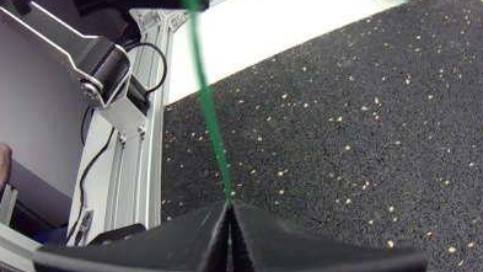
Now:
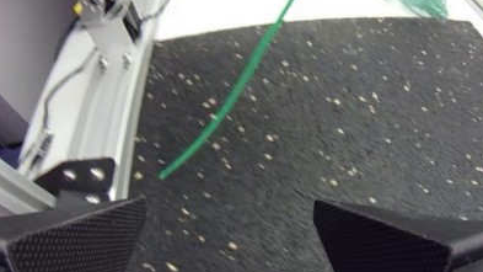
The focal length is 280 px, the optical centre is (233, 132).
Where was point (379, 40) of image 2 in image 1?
[370, 41]
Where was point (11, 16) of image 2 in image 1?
[37, 106]
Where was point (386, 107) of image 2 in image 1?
[390, 109]
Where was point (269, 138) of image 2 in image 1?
[280, 173]
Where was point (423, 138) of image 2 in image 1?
[434, 128]
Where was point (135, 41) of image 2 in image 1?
[146, 111]
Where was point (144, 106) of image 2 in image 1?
[164, 170]
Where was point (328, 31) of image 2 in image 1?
[320, 49]
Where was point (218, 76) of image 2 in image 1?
[225, 126]
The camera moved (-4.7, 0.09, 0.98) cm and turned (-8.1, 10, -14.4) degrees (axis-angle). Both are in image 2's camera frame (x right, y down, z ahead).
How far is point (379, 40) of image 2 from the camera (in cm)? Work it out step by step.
Same point in image 1: (370, 41)
Lens distortion: too large to triangulate
Depth by eye ≈ 35.3 cm
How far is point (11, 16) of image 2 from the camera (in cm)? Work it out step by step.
Same point in image 1: (37, 106)
Lens distortion: too large to triangulate
Depth by eye ≈ 103.6 cm
